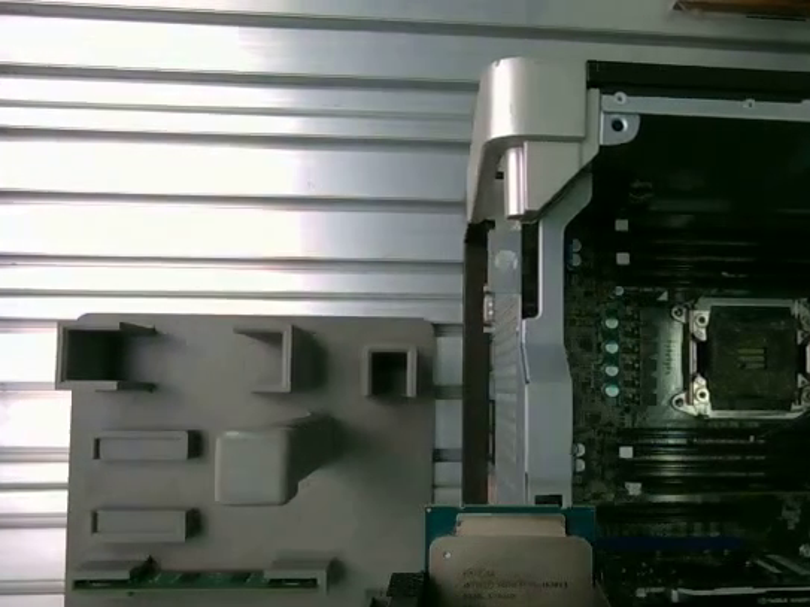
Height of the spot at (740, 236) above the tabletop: 2.2 centimeters
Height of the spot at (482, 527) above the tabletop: 21.8 centimeters
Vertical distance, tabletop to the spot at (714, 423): 1.7 centimeters
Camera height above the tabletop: 37.5 centimeters
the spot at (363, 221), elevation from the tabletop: 0.0 centimeters
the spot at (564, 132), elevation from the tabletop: 17.0 centimeters
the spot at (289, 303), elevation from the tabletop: 0.0 centimeters
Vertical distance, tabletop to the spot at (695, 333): 2.0 centimeters
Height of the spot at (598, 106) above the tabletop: 16.8 centimeters
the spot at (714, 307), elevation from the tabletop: 2.0 centimeters
